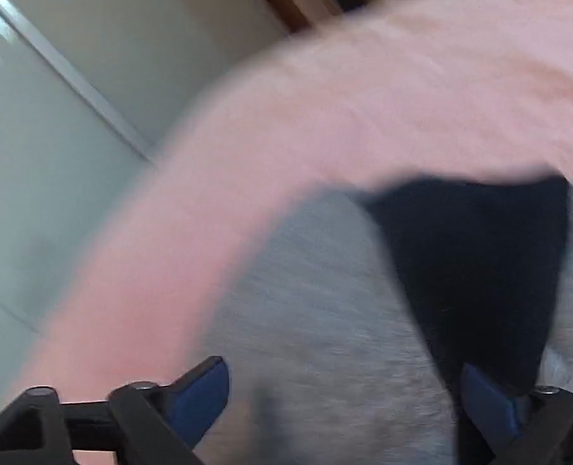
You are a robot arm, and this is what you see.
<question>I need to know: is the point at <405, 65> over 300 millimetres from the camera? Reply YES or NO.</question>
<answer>YES</answer>
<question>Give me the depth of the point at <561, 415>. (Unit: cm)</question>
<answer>Close to 7.1 centimetres.</answer>
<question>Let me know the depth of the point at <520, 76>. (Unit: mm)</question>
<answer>The camera is 293 millimetres from the point at <520, 76>.</answer>
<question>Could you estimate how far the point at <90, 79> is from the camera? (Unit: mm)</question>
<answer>Its depth is about 977 millimetres.</answer>
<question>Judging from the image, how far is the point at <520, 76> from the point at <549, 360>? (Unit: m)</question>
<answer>I'd say 0.225 metres.</answer>
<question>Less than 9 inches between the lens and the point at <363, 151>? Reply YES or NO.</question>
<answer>NO</answer>
